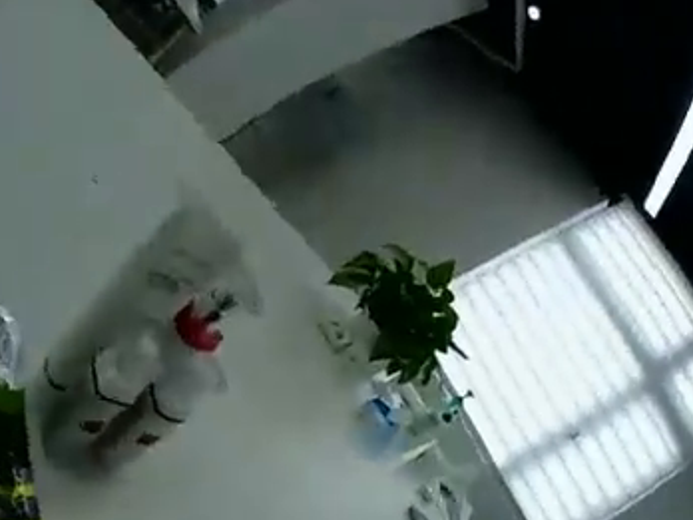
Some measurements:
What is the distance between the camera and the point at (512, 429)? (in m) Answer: About 2.100 m.
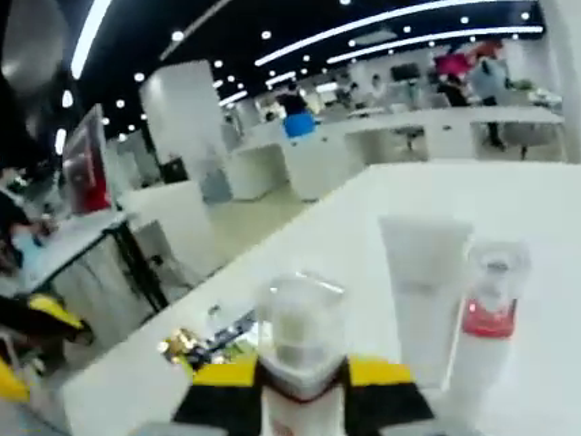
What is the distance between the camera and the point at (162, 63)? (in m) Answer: About 3.834 m.
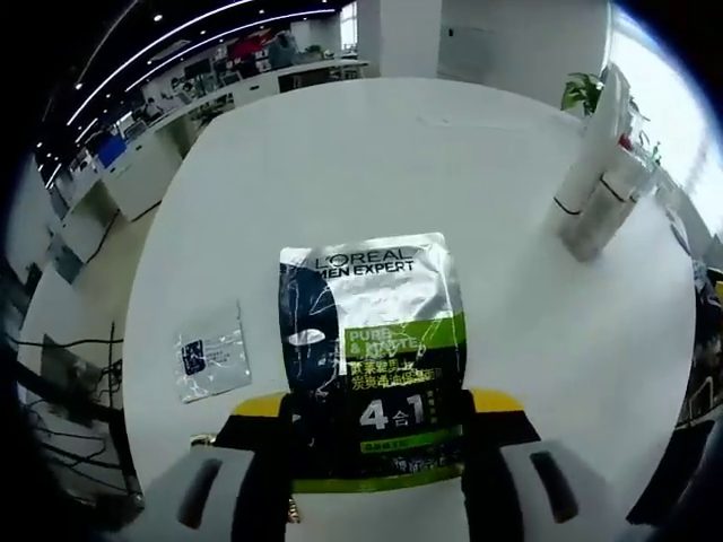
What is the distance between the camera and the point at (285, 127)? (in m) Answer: About 0.339 m.
